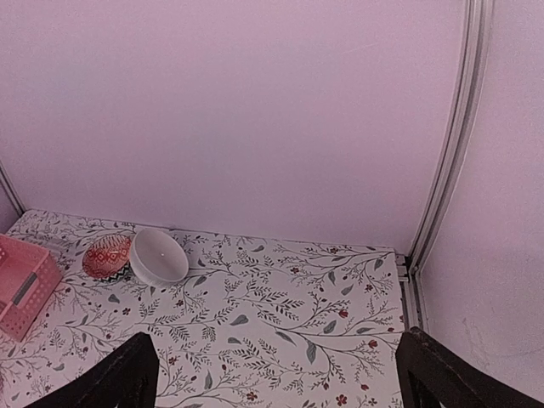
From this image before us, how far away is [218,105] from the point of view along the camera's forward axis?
0.447m

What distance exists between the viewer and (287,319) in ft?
1.481

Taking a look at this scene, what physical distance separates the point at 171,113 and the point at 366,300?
471 mm

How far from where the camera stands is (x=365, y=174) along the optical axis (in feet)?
1.561

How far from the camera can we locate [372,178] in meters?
0.477

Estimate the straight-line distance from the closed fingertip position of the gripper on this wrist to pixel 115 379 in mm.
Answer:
55

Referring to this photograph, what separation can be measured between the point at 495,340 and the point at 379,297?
0.238 metres

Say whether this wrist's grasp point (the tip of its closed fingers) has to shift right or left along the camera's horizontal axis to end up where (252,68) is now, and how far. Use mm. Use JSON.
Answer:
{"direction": "left", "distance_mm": 32}

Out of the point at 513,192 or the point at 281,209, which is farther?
the point at 281,209

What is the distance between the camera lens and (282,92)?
1.363 ft

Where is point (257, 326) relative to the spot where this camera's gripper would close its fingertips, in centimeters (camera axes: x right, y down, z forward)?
(-2.8, 15.1, 35.0)

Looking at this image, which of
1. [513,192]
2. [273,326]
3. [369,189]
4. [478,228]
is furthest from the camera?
[369,189]

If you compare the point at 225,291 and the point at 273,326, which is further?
the point at 225,291

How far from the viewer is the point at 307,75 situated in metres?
0.392

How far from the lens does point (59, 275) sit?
0.509 m

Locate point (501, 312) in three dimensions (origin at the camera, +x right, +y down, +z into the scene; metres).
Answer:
(0.262, 0.126, 0.243)

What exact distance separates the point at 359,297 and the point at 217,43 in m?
0.475

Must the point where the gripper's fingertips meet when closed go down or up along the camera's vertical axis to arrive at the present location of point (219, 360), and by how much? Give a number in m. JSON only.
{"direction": "down", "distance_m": 0.191}

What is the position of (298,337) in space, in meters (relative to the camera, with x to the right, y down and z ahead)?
(0.040, 0.213, 0.423)

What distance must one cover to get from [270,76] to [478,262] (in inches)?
15.59

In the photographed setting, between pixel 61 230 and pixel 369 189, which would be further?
pixel 61 230

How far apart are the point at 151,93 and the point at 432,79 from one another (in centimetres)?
45.3

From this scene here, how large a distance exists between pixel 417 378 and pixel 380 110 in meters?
0.396

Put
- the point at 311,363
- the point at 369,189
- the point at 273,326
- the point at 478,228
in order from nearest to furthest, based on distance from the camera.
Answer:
the point at 478,228 < the point at 311,363 < the point at 273,326 < the point at 369,189

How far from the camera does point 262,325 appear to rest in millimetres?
443

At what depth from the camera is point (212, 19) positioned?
0.359m

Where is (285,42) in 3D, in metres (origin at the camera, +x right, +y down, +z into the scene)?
(0.016, -0.226, 0.367)
